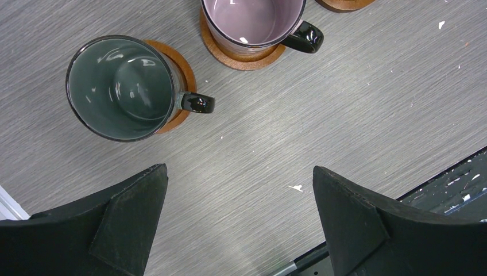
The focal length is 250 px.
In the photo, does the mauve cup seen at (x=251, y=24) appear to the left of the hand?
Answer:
no
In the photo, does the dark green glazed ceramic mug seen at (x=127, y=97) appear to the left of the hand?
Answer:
yes
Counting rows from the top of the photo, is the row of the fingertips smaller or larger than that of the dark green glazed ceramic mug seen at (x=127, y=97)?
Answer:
larger
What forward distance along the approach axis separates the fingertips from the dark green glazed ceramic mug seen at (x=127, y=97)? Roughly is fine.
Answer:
0.14 metres
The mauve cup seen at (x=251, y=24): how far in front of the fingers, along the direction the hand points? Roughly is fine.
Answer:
0.20 metres
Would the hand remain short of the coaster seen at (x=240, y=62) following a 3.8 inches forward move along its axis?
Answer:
yes
